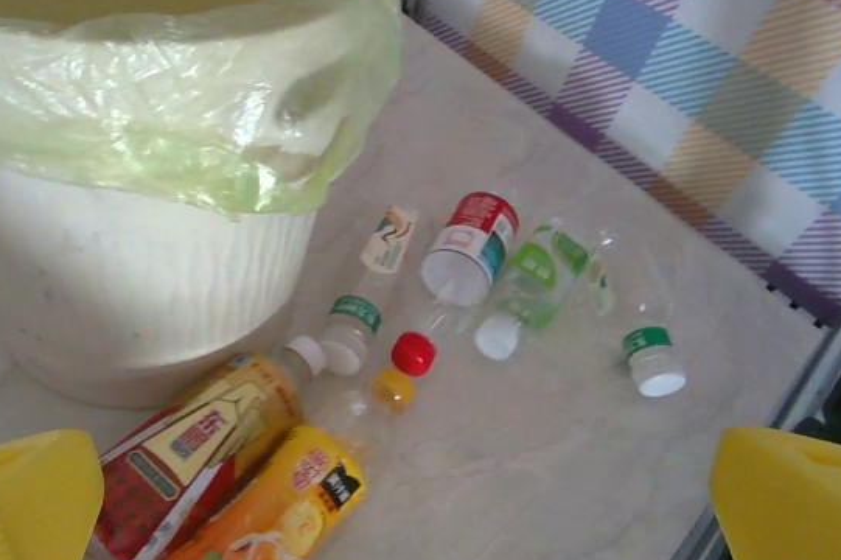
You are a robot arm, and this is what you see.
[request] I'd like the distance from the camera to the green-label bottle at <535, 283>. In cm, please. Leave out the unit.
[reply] 51.6
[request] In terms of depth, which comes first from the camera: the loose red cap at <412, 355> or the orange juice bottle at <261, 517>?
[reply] orange juice bottle
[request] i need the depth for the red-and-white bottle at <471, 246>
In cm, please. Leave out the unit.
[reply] 51.7
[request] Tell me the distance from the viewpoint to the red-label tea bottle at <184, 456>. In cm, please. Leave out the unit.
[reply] 34.4
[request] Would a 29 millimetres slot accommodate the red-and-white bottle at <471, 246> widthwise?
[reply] No.
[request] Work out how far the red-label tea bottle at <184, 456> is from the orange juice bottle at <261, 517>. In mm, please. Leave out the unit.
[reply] 56
